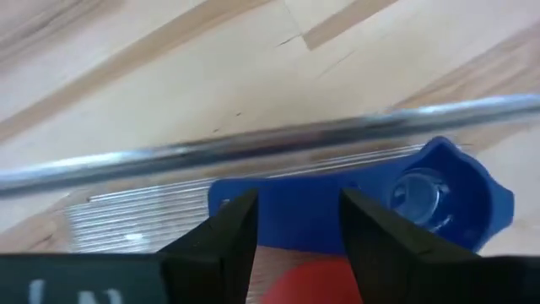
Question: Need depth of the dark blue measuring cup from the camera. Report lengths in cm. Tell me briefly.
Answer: 11.9 centimetres from the camera.

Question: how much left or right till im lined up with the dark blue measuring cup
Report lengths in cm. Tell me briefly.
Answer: 6.0 centimetres right or so.

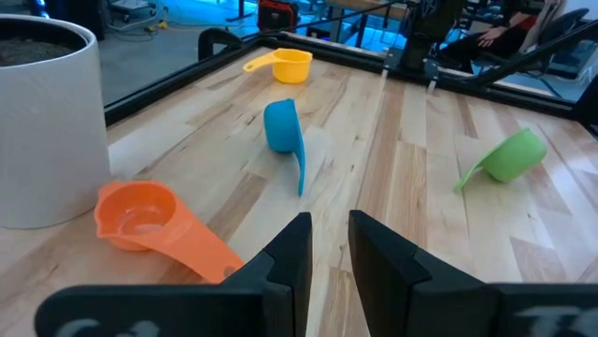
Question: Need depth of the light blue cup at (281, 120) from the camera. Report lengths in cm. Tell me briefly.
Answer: 35.4 centimetres from the camera.

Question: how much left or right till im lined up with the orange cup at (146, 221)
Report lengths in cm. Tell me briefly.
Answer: 14.7 centimetres left or so.

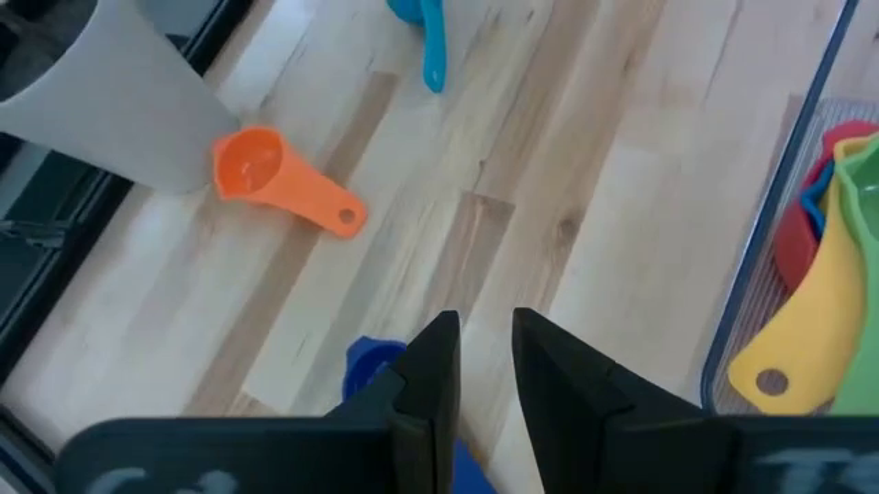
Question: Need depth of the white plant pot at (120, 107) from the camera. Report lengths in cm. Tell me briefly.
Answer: 30.3 centimetres from the camera.

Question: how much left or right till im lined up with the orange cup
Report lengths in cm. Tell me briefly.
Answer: 15.8 centimetres left or so.

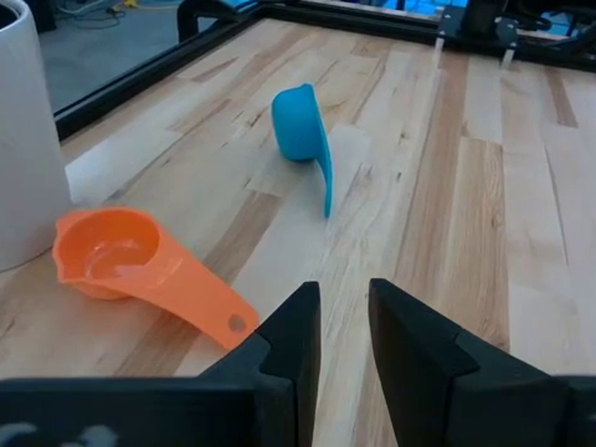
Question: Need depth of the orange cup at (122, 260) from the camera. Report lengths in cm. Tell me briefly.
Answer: 26.2 centimetres from the camera.

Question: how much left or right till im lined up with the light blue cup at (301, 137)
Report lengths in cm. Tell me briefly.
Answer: 1.6 centimetres left or so.

